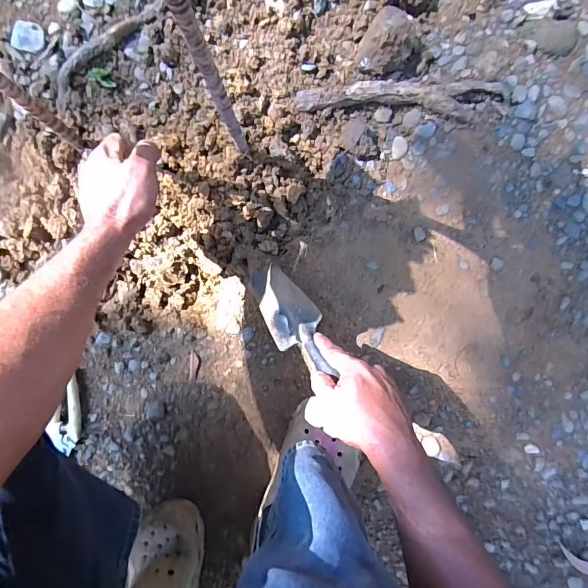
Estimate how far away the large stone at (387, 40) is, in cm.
51.0
